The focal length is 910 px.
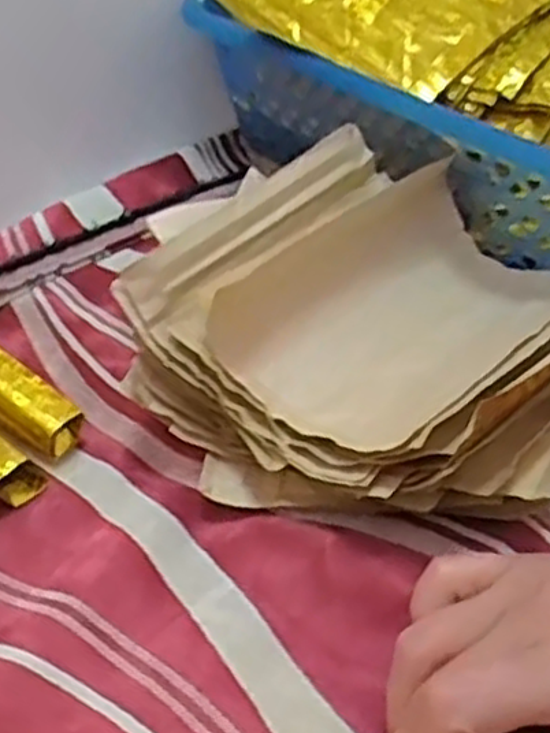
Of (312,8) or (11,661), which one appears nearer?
(11,661)

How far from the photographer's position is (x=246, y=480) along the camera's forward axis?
14.21 inches

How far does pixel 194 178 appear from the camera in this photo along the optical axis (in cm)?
54.4

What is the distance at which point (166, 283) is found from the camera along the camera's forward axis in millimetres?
366

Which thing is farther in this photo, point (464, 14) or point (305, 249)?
point (464, 14)

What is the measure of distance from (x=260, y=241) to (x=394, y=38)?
0.16 m

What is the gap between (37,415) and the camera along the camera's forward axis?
15.30 inches

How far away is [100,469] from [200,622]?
92mm

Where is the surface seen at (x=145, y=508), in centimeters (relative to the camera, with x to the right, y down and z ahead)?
(-5.3, 5.9, 36.8)

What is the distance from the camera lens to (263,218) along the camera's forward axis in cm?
39.5

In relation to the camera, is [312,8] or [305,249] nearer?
[305,249]

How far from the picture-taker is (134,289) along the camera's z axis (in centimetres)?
35.8

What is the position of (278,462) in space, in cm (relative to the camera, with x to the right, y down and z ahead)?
(0.1, 3.7, 34.4)

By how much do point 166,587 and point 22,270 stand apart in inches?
8.49

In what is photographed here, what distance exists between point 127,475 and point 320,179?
0.508 feet

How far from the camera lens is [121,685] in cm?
30.4

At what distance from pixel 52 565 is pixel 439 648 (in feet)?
0.54

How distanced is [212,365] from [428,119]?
153 mm

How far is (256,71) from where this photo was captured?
0.52 metres

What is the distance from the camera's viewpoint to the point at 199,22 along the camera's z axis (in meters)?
0.53

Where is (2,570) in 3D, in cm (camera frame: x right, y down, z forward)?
(-10.9, 8.1, 34.8)

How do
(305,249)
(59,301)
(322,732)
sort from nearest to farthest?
(322,732) < (305,249) < (59,301)

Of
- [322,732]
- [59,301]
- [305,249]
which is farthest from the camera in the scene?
[59,301]
